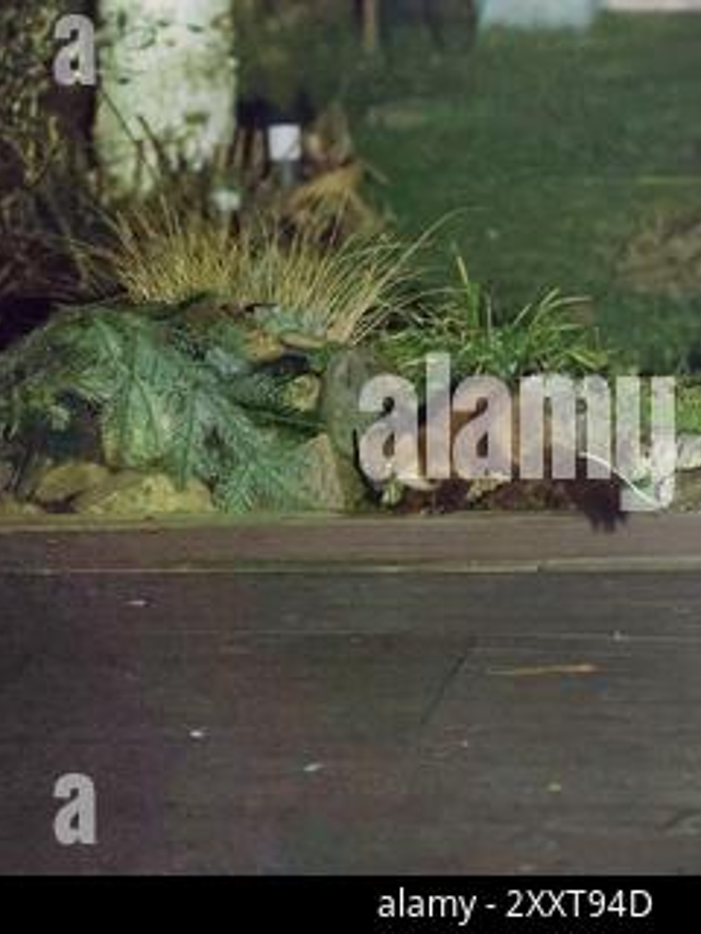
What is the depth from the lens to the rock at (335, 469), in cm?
841.4
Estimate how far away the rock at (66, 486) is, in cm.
857.0
